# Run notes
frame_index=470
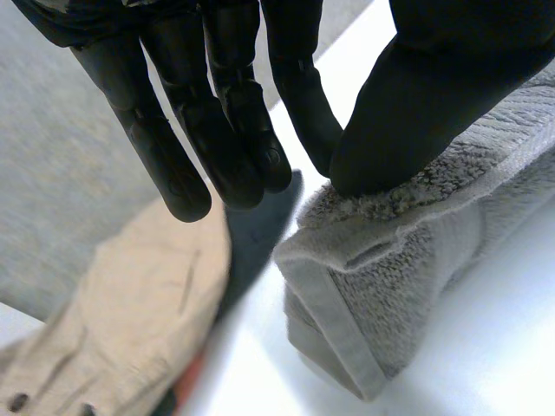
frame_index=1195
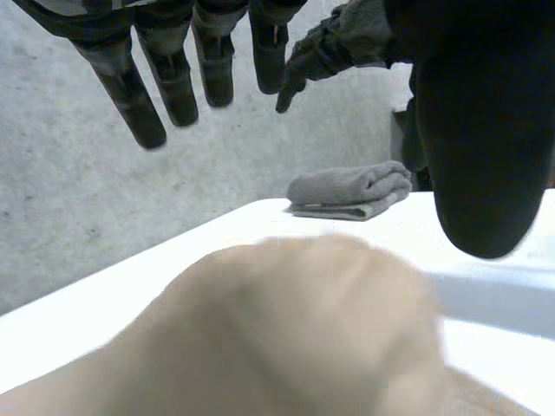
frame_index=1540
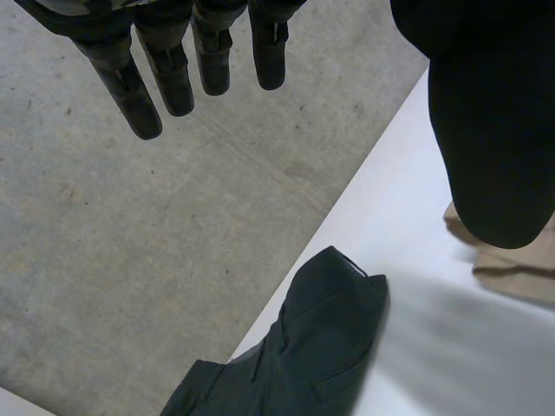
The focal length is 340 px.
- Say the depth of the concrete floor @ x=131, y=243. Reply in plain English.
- About 24.0 inches from the camera.
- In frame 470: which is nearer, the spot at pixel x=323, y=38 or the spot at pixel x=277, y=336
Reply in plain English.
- Pretty sure it's the spot at pixel x=277, y=336.
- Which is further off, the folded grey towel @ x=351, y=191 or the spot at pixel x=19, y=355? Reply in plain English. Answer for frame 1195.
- The folded grey towel @ x=351, y=191 is further away.
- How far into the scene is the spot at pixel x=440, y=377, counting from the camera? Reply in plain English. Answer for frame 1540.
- Somewhere near 9.3 inches.
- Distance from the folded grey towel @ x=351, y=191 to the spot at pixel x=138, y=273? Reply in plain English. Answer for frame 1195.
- Somewhere around 15.5 inches.
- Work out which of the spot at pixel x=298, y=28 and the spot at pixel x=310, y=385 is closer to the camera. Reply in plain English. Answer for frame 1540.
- Closer: the spot at pixel x=310, y=385
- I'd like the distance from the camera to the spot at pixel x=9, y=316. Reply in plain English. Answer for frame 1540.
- About 22.4 inches.
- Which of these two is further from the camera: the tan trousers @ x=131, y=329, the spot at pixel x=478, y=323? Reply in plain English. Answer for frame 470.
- The tan trousers @ x=131, y=329 is the more distant one.
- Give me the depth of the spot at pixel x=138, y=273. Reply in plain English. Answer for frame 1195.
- About 22.9 inches.
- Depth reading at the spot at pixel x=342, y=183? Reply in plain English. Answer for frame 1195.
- It's 23.9 inches away.
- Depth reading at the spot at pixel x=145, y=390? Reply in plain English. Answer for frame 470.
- I'd estimate 10.0 inches.
